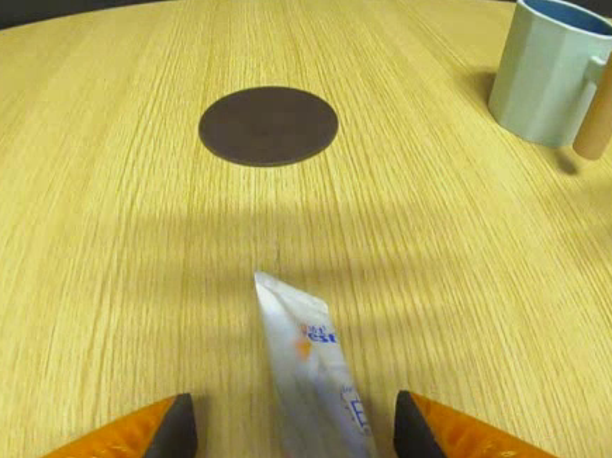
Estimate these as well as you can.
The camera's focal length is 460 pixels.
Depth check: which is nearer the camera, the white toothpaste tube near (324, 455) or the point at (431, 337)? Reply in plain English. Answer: The closer one is the white toothpaste tube near (324, 455).
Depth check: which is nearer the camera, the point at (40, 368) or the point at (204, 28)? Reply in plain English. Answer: The closer one is the point at (40, 368).
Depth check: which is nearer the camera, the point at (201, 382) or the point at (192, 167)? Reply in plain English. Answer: The closer one is the point at (201, 382).
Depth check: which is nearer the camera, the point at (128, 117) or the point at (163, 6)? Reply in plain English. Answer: The closer one is the point at (128, 117).
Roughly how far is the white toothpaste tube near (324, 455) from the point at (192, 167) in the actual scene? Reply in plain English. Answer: The distance is about 7.3 in.
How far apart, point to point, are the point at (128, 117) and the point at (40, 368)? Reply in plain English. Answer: Somewhere around 7.7 in.
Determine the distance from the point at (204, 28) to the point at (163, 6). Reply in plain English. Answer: Close to 3.9 in.
